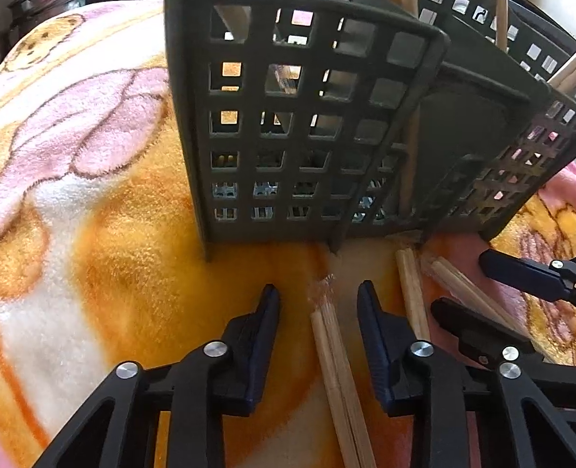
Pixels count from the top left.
Is it point (317, 417) or point (510, 258) that's closer to the camera? Format: JSON
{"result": "point (317, 417)"}

closest to cam between point (481, 262) and point (307, 363)? Format: JSON
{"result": "point (307, 363)"}

Which of these is closer to the viewer: point (91, 316) or point (341, 130)? Format: JSON
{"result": "point (341, 130)"}

Please give distance of point (481, 262) from point (341, 130). Report lengths in inches. Format: JSON
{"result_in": 4.8}

If I'm looking through this camera, how far away is point (122, 190)? Report lengths in inches. Format: JSON
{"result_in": 5.5}

Find the distance between point (91, 316) and point (510, 258). Report lengths in inches. Format: JSON
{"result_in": 8.2}

